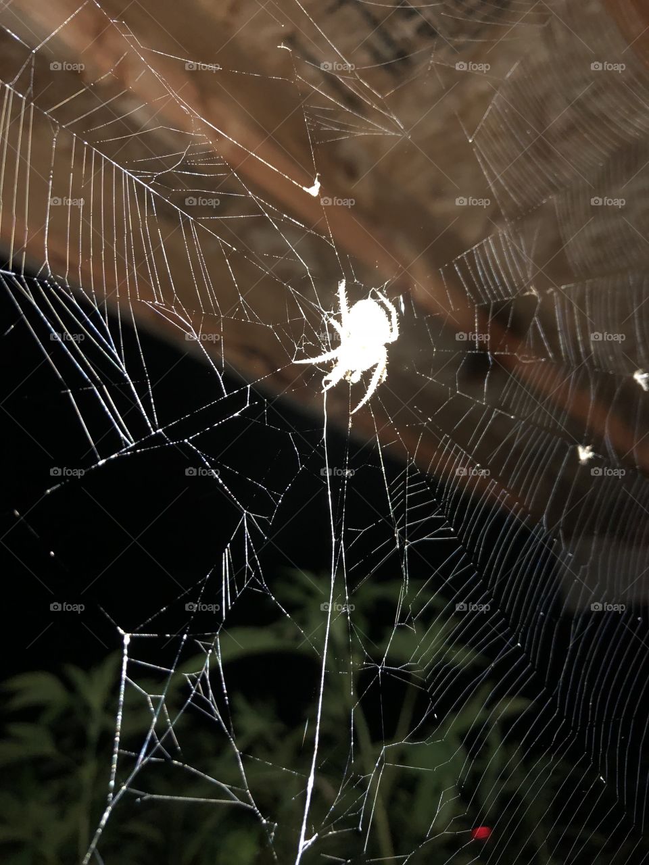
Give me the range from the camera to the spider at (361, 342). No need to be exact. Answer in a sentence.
It's about 0.20 metres away.

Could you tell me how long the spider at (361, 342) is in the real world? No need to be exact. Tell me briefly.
About 0.03 metres, I think.

